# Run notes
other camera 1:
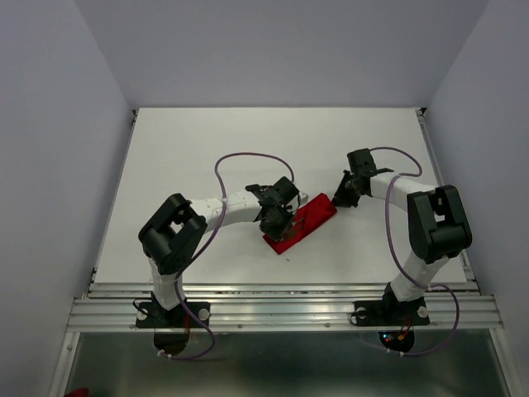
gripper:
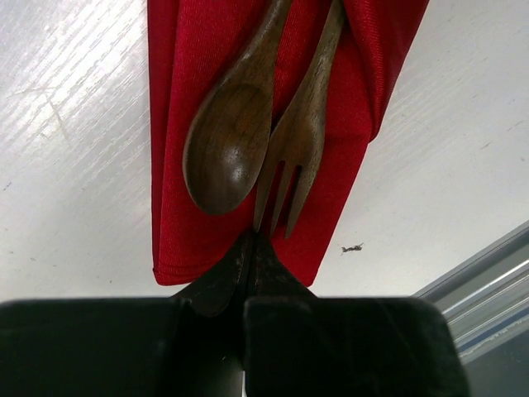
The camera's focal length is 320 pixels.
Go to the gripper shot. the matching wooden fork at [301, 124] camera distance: 12.2 centimetres
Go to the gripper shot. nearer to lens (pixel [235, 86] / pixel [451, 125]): pixel [235, 86]
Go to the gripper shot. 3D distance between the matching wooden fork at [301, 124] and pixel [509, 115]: 10.7 centimetres
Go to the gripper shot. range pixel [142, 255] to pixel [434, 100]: 15.2 centimetres
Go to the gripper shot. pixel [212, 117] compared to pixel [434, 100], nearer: pixel [212, 117]
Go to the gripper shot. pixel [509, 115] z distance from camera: 15.2 centimetres
